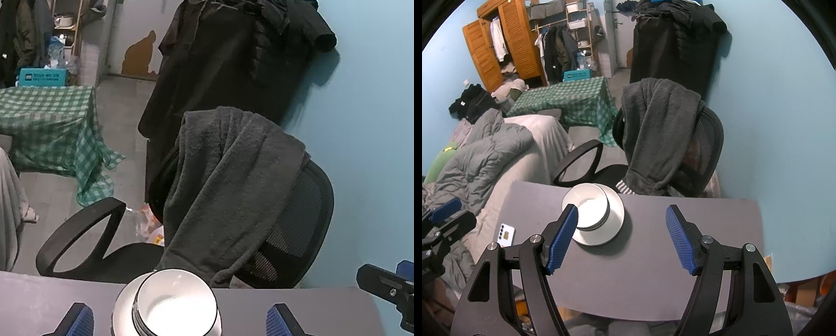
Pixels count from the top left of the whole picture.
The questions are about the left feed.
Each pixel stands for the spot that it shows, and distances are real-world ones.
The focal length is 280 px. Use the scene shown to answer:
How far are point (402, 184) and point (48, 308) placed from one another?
785 millimetres

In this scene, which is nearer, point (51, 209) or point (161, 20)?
point (51, 209)

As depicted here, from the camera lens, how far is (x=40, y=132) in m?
1.256

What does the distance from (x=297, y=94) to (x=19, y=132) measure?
1285mm

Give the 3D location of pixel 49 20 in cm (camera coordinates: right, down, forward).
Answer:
(-94.9, -101.8, 145.7)

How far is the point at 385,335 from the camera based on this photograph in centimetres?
51.0

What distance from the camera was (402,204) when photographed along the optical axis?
22.60 inches

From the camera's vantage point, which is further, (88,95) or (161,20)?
(161,20)

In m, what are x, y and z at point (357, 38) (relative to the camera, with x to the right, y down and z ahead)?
(0.472, -0.436, 0.745)

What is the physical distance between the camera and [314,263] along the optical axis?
840 mm

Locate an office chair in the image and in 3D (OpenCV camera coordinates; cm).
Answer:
(296, 215), at (19.7, 9.9, 59.9)

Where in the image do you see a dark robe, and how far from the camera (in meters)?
(226, 178), 0.614 meters

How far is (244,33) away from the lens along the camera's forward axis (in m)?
0.867

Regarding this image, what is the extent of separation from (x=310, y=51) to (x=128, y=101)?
5.659 ft

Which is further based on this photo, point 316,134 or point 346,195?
point 316,134

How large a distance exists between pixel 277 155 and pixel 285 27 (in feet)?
1.689

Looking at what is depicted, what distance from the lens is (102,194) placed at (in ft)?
4.596

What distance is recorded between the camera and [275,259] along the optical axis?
0.639m

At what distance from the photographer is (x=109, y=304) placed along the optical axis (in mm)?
390

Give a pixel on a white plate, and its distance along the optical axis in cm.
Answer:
[124, 335], 31.7 cm
